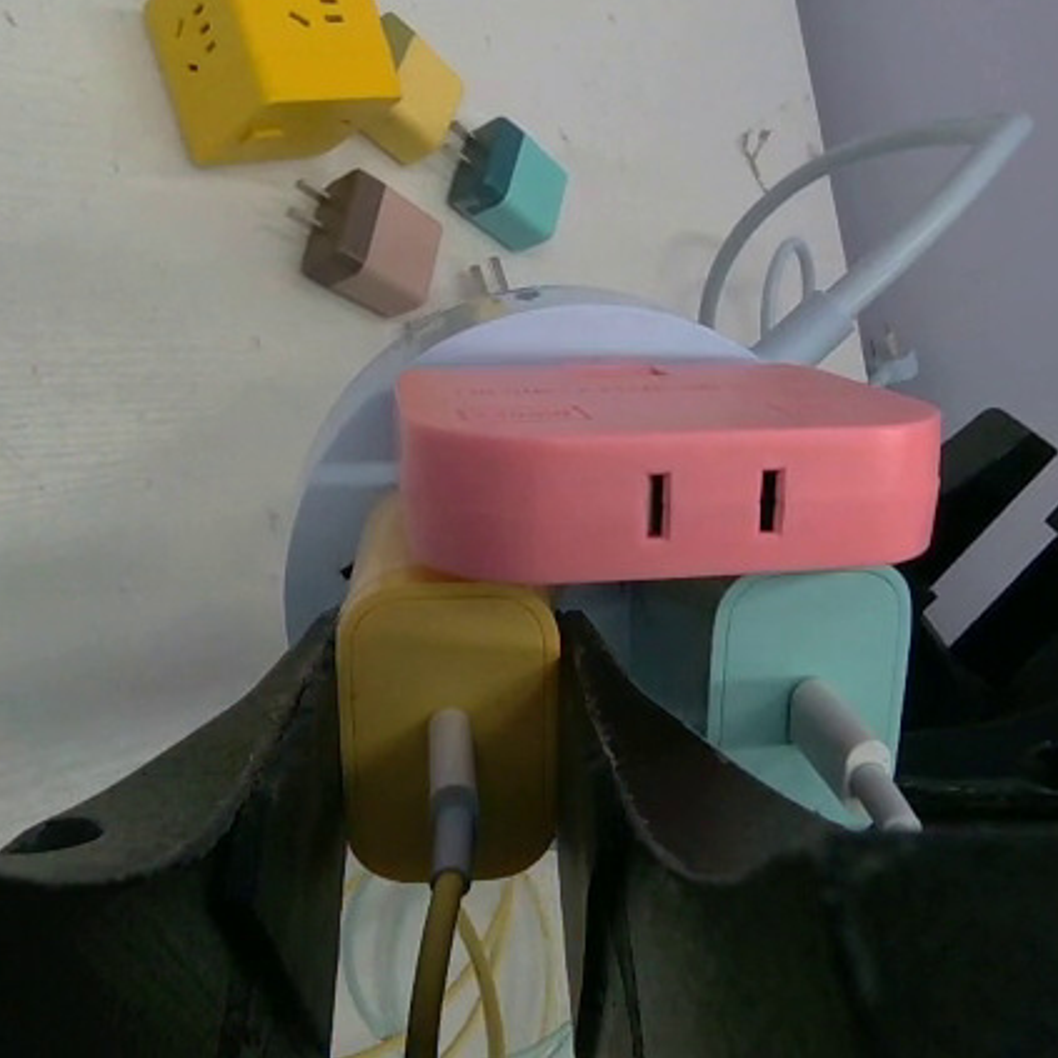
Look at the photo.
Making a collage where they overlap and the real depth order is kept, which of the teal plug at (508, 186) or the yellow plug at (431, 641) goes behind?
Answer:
the teal plug
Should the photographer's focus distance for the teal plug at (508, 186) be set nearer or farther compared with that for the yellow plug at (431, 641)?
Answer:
farther
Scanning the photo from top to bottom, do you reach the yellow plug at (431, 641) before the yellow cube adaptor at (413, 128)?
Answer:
no
